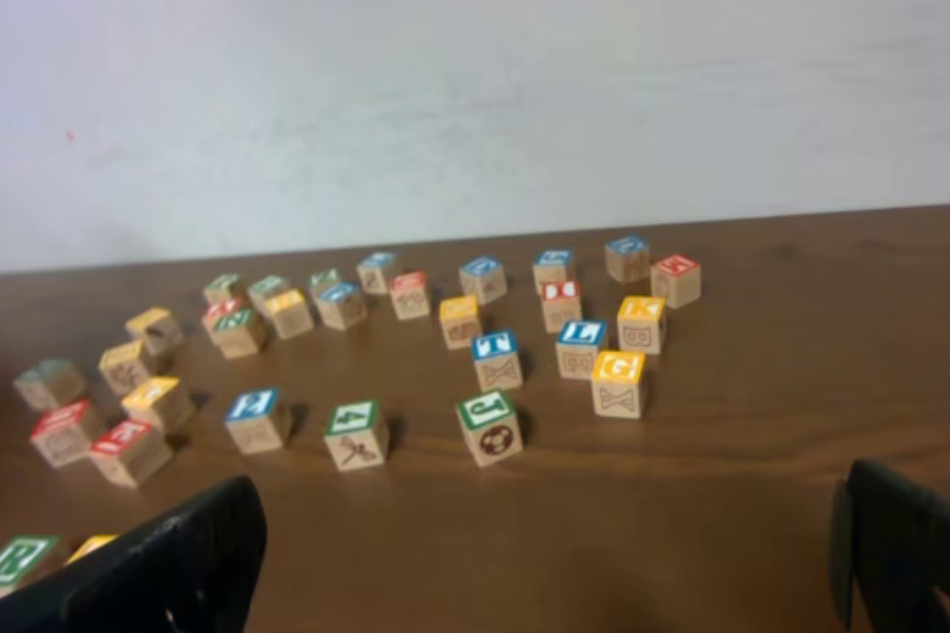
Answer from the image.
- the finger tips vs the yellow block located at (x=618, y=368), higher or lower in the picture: Lower.
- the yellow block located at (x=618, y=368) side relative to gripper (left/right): Right.
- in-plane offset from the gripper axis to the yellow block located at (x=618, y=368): 4.7 centimeters right, 10.6 centimeters down.
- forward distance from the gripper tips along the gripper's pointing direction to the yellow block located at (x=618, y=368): 23.7 centimeters.
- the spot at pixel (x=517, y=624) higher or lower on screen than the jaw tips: Lower.
